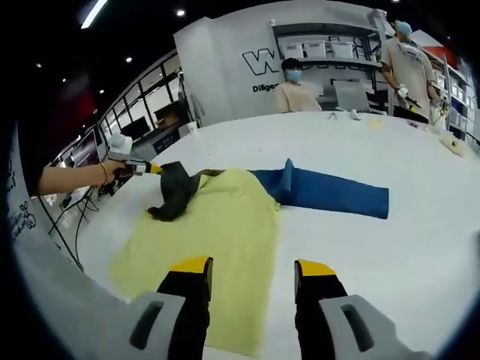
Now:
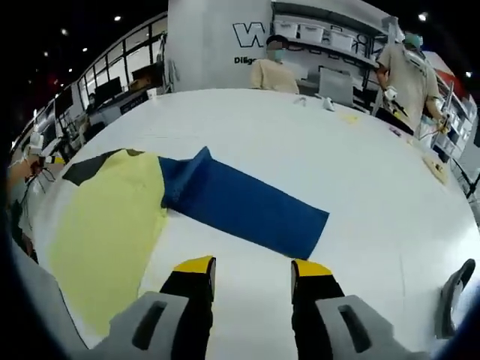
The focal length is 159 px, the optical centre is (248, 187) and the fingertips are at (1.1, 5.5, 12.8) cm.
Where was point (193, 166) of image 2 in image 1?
[289, 172]
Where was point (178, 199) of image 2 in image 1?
[290, 195]
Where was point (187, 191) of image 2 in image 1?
[292, 189]
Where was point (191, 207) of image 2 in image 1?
[298, 200]
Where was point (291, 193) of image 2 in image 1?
[358, 181]
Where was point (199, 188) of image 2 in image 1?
[297, 187]
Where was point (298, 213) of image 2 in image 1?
[368, 191]
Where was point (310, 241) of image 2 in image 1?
[383, 206]
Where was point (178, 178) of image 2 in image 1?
[282, 182]
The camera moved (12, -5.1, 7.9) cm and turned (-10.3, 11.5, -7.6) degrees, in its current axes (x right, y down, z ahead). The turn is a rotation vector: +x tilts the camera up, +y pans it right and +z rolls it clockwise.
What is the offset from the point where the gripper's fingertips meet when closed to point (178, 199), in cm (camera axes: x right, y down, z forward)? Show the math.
In image 1: (290, 195)
Lens distortion: too large to triangulate
Depth: about 21.1 cm
Right of the camera: about -9.9 cm
Down from the camera: about 1.6 cm
From the fingertips = (right, down, depth) - fingertips = (-9.9, 1.6, 21.1) - (1.1, 5.5, 12.8) = (-11.0, -3.9, 8.3) cm
Between the fingers? no
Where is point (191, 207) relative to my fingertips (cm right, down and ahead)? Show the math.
In image 1: (298, 200)
Lens distortion: too large to triangulate
Depth: about 22.5 cm
Right of the camera: about -8.4 cm
Down from the camera: about 2.9 cm
From the fingertips = (right, down, depth) - fingertips = (-8.4, 2.9, 22.5) - (1.1, 5.5, 12.8) = (-9.5, -2.6, 9.7) cm
Between the fingers? no
